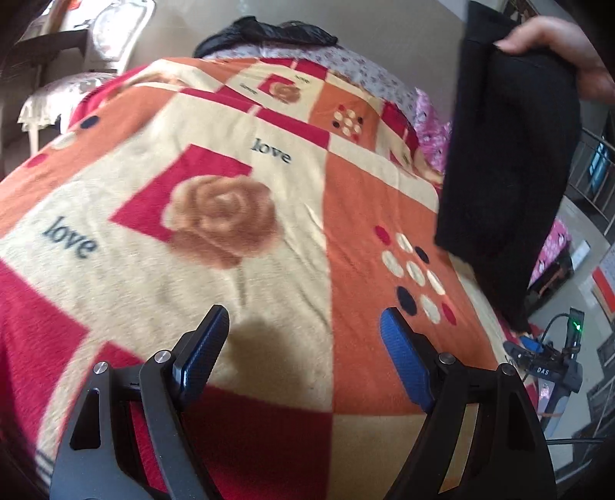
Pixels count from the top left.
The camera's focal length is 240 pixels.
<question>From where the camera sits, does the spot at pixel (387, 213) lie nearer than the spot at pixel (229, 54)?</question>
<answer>yes</answer>
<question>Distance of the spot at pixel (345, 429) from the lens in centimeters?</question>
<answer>10.4cm</answer>
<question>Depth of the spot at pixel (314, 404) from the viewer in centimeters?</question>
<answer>11.1cm</answer>
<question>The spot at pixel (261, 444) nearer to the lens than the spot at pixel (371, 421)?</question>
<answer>yes</answer>
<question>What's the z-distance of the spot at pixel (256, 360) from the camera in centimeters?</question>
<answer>11.8cm</answer>
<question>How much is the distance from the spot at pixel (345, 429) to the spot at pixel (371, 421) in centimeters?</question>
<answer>2.0cm</answer>
